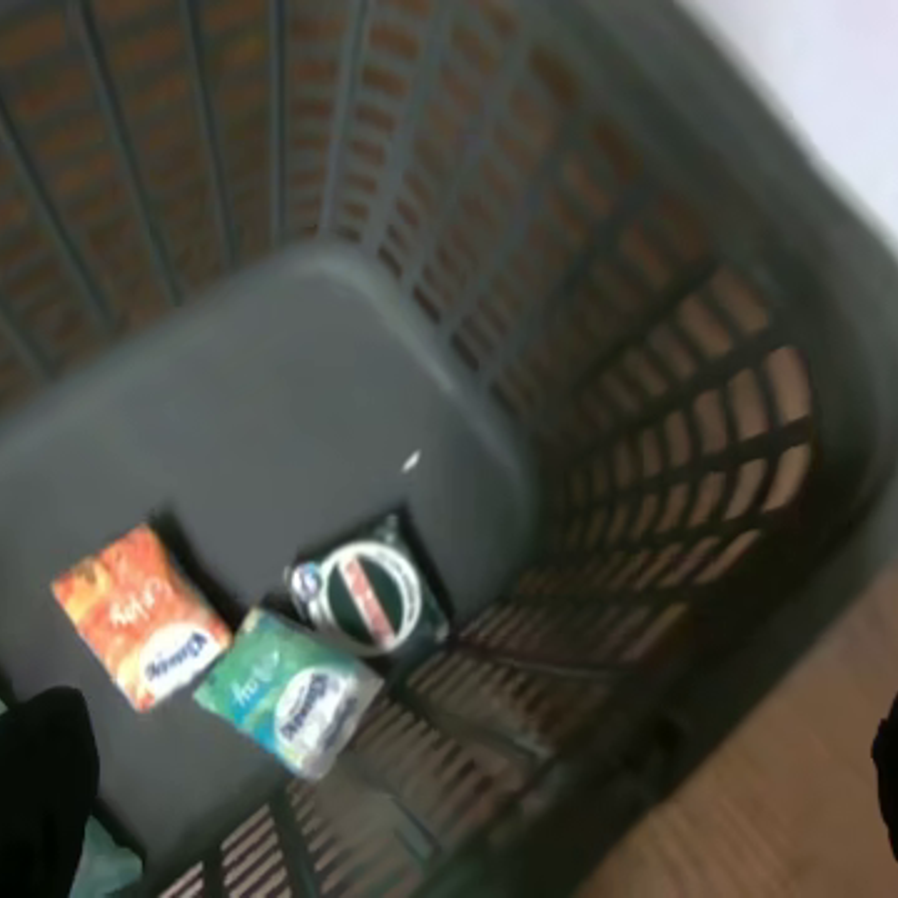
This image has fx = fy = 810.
- Looking at the package located at 155,634, how wide is it?
- ~2 in.
